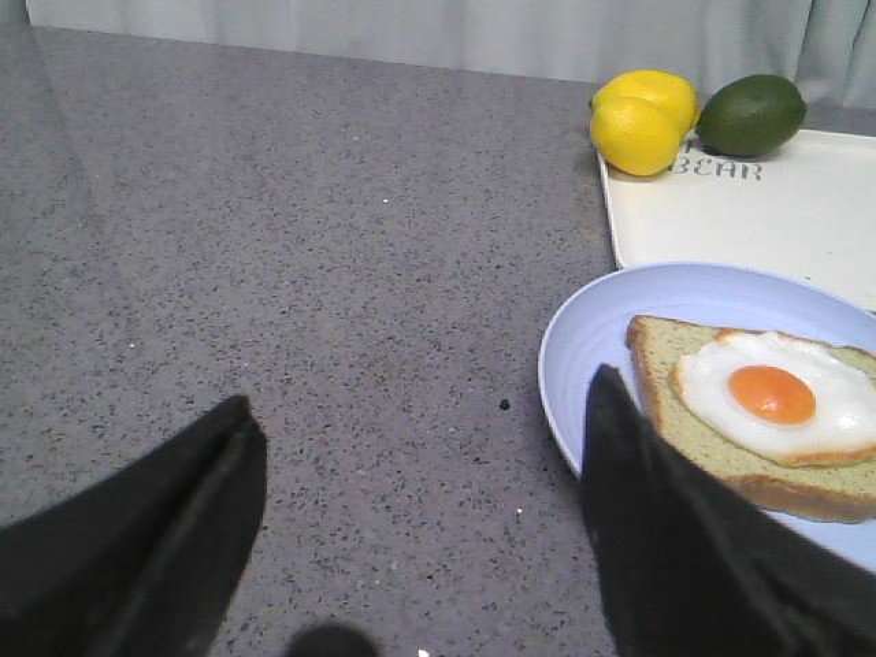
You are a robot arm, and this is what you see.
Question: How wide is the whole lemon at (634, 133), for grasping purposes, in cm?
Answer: 7.3 cm.

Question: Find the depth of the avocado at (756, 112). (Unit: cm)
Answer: 55.7 cm.

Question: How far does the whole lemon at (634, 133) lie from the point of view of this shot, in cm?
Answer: 52.3 cm.

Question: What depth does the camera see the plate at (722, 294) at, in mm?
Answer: 419 mm.

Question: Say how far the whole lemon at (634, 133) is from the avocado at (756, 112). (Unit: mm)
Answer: 117 mm.

